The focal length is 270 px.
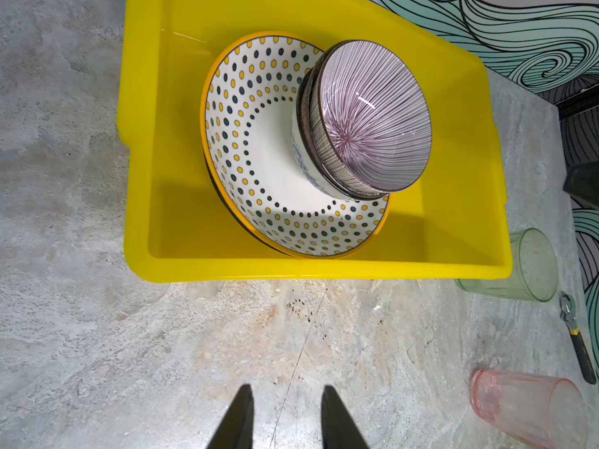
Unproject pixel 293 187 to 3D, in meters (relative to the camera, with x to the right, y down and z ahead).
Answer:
(-0.007, -0.032, 0.270)

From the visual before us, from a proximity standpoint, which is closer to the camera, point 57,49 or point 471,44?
point 57,49

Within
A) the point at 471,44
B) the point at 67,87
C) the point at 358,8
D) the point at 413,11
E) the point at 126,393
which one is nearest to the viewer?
the point at 126,393

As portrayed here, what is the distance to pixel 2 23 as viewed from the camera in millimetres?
218

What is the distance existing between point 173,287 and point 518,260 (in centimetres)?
37.4

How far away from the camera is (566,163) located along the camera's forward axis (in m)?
0.70

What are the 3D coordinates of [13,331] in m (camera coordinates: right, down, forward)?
(-0.207, 0.072, 0.185)

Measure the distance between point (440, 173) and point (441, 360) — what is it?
9.13 inches

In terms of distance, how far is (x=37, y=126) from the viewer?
21.6 centimetres

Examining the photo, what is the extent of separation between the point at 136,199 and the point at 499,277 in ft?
1.10

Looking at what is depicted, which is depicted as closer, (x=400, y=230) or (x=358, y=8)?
(x=358, y=8)

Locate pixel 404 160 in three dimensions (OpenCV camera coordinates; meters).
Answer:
(0.091, -0.051, 0.249)

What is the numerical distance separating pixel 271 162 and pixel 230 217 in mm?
63

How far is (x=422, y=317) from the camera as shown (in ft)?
1.21

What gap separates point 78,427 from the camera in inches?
7.50

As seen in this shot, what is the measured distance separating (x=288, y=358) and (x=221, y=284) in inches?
3.90

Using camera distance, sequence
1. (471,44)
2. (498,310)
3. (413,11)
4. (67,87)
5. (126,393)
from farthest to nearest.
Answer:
(471,44) > (413,11) > (498,310) > (67,87) > (126,393)

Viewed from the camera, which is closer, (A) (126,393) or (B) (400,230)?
(A) (126,393)

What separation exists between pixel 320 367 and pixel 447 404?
202mm

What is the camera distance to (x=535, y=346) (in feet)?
1.55

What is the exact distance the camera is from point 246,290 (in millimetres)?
268

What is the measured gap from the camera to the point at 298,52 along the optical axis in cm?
28.3

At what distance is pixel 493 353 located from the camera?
0.42 metres
